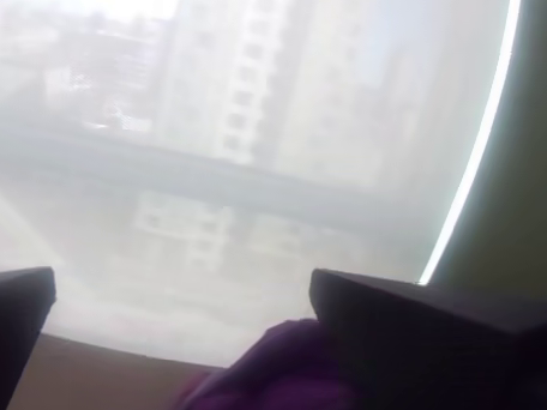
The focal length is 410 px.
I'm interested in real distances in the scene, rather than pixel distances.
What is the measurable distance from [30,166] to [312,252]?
1.625ft

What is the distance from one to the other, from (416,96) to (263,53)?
0.882 feet

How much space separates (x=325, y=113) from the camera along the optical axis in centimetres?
63.0

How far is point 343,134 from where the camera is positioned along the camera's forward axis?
64.8 centimetres

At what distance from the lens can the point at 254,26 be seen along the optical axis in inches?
22.14

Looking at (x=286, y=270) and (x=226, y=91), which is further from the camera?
(x=286, y=270)

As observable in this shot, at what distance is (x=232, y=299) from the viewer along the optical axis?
0.72 meters

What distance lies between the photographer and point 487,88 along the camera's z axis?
665mm

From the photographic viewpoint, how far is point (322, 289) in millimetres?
109

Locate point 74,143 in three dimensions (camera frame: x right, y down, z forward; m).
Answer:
(-0.302, -0.094, 0.575)

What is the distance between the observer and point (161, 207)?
639 mm

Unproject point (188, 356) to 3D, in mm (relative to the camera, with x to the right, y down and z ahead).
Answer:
(-112, 218, 551)

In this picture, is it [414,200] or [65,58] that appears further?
[414,200]

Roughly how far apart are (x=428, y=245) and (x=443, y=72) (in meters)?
0.32

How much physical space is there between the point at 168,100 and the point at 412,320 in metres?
0.57

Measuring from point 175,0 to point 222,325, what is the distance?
51.7cm

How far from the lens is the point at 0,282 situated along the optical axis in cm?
7.1

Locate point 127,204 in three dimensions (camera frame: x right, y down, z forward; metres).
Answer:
(-0.230, 0.000, 0.626)

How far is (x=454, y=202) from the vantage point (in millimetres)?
737

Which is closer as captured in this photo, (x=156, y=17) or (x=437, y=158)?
(x=156, y=17)

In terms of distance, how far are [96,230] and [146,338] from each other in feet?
0.66
